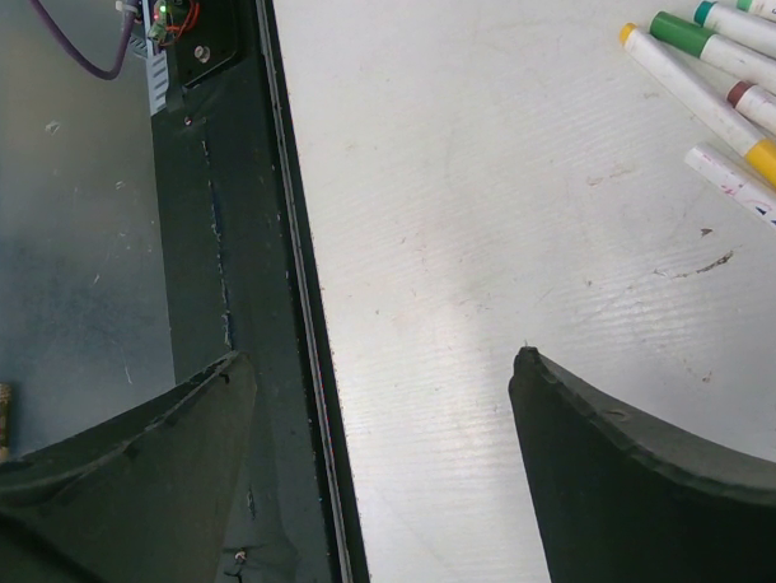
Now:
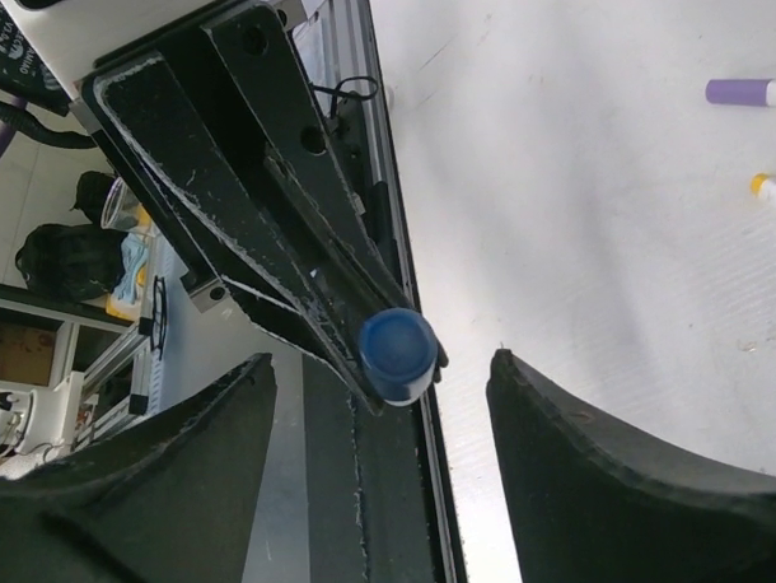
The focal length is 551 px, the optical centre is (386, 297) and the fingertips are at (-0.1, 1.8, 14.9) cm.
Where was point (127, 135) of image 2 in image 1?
out of view
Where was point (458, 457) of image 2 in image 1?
[330, 278]
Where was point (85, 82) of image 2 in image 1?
out of view
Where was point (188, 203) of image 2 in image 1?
out of view
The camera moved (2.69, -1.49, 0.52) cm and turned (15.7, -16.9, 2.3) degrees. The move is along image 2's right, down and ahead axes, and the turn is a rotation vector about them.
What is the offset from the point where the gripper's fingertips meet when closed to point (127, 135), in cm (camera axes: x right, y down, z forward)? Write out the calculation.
In image 1: out of view, so can't triangulate
Depth by eye: about 15.5 cm
Right of the camera = (x - centre x) * depth / focal length = (127 - 386) * 15.5 / 551 = -7.3 cm
Down from the camera = (y - centre y) * depth / focal length = (135 - 297) * 15.5 / 551 = -4.6 cm
From the fingertips = (right, down, depth) - fingertips = (-7.3, -4.6, 15.5) - (-0.1, 1.8, 14.9) = (-7.2, -6.4, 0.6) cm
Is that point where the fingertips would close? no
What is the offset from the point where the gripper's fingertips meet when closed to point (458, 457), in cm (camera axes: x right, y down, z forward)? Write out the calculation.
In image 1: (330, 278)
Lens distortion: small
With the camera's turn undone = (330, 278) rotated by (-15.7, 16.9, -2.3) degrees = (498, 433)
Disparity in x = 498 - 458 = 40 px
Pixels from centre = 498 - 386 = 112 px
Depth = (focal length * move right - pixels from centre * move ahead) / disparity = (551 * 2.69 - 112 * 0.52) / 40 = (1482.19 - 58.24) / 40 = 1423.95 / 40 = 35.6 cm
Right of the camera = (x - centre x) * depth / focal length = (458 - 386) * 35.6 / 551 = 4.7 cm
Down from the camera = (y - centre y) * depth / focal length = (457 - 297) * 35.6 / 551 = 10.3 cm
From the fingertips = (right, down, depth) - fingertips = (4.7, 10.3, 35.6) - (-0.1, 1.8, 14.9) = (4.8, 8.5, 20.7) cm
Is that point where the fingertips would close? no
